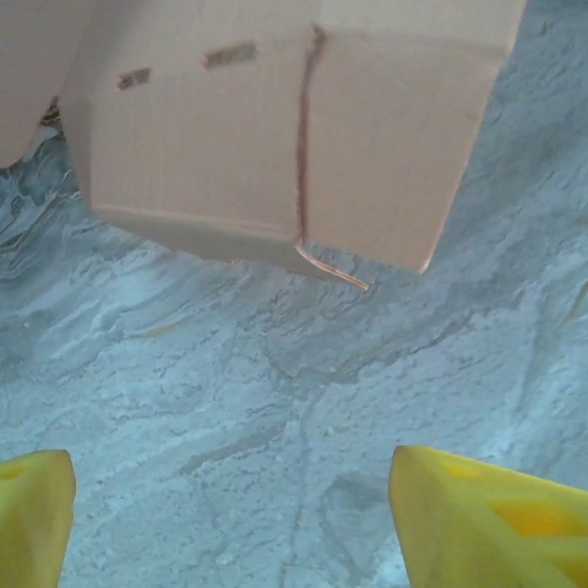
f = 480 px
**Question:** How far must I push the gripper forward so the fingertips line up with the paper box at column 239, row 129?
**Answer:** Approx. 2.3 inches.

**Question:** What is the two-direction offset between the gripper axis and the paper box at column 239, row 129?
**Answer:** Right by 0.1 inches; up by 2.3 inches.

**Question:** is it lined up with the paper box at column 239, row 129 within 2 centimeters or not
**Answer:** No.

